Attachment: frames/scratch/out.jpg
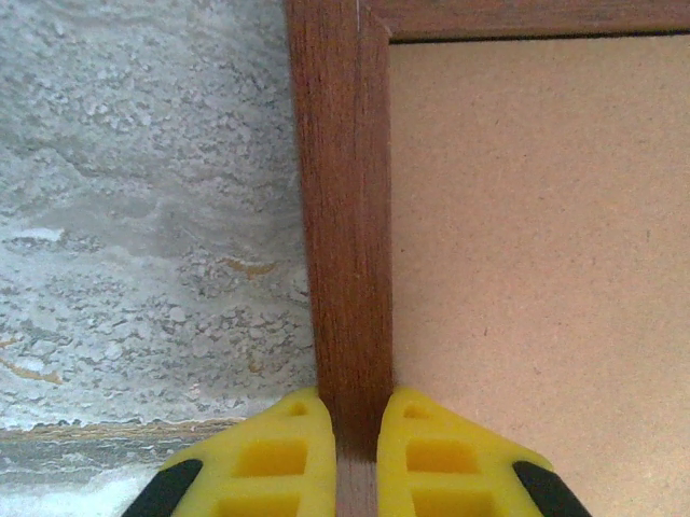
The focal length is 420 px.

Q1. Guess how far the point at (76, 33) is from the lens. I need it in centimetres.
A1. I'd estimate 6.9 centimetres.

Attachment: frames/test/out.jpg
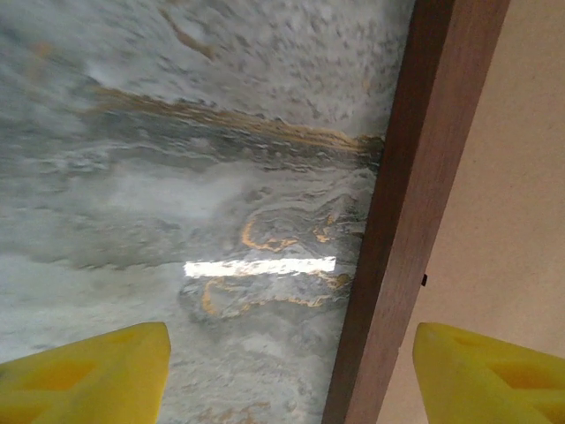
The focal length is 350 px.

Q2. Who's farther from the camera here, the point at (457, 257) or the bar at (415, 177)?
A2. The point at (457, 257), I'd say.

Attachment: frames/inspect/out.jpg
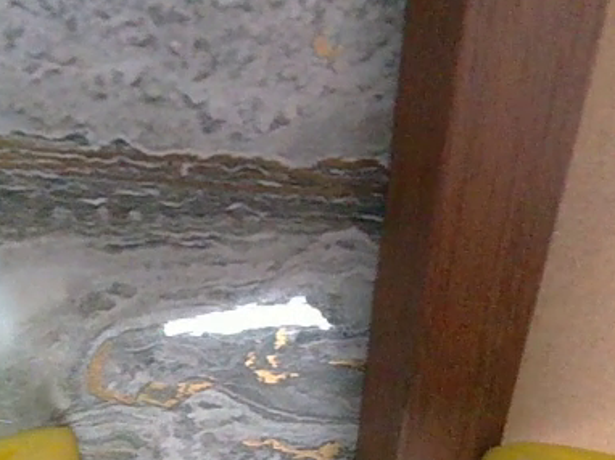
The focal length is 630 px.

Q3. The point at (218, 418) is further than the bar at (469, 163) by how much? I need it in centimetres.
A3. Roughly 2.8 centimetres farther from the camera.

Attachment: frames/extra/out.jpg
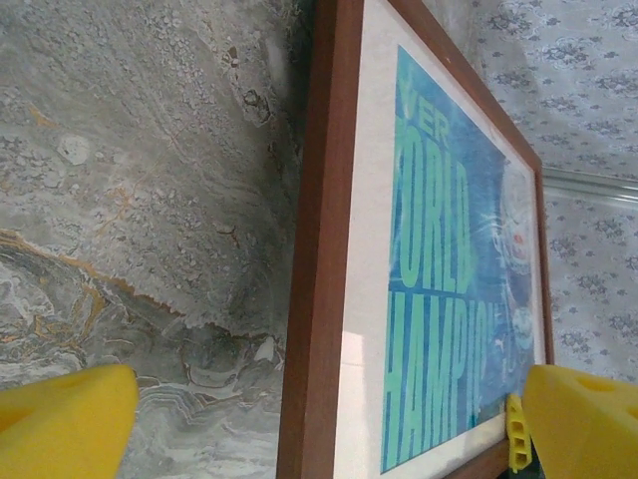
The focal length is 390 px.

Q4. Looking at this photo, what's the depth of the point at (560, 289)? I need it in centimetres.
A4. The point at (560, 289) sits about 74.7 centimetres away.

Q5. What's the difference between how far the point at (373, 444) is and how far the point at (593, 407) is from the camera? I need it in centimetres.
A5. 13.0 centimetres farther.

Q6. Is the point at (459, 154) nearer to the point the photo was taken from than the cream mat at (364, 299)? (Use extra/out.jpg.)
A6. no

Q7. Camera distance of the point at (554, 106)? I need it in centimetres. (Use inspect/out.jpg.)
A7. 6.5 centimetres or so.

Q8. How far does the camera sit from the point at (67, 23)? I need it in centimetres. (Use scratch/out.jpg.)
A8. Estimated at 6.9 centimetres.

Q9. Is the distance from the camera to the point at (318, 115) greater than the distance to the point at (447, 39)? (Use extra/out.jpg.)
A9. no

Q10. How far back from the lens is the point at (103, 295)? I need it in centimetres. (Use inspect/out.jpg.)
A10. Its depth is about 8.1 centimetres.

